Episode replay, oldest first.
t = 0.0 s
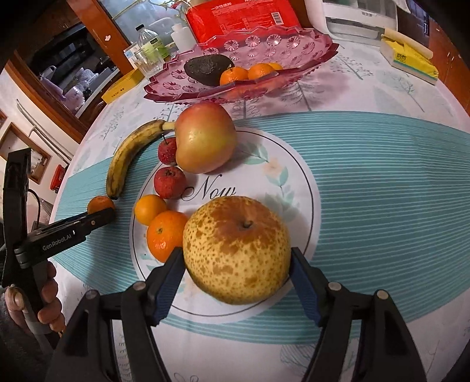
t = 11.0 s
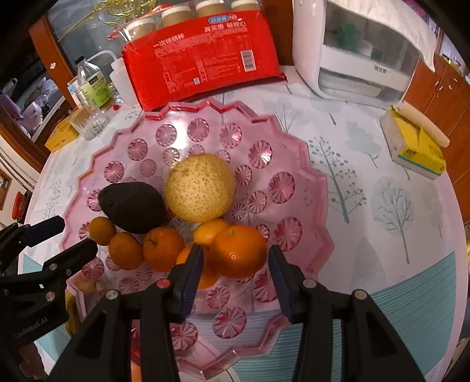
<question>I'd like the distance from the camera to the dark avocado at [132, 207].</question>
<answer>About 15.2 cm from the camera.</answer>
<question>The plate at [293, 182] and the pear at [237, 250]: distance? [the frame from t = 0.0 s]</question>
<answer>Close to 9.4 cm.</answer>
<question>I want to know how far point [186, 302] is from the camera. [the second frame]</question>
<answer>Point [186, 302] sits about 6.9 cm away.</answer>
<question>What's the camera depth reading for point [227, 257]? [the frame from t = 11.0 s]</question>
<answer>Roughly 12.4 cm from the viewpoint.</answer>
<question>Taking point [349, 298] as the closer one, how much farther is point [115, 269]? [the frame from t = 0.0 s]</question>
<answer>10.7 cm behind.</answer>
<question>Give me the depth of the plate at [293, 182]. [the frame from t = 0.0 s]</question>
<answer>The camera is 15.0 cm from the plate at [293, 182].</answer>
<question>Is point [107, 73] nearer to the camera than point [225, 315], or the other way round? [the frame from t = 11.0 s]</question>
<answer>Point [225, 315] is nearer the lens.</answer>
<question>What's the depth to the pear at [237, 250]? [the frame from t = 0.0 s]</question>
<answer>About 8.2 cm.</answer>
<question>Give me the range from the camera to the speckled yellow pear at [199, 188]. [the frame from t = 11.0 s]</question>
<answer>Roughly 13.5 cm.</answer>
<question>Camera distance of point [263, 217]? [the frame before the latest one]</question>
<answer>10.1 cm from the camera.</answer>
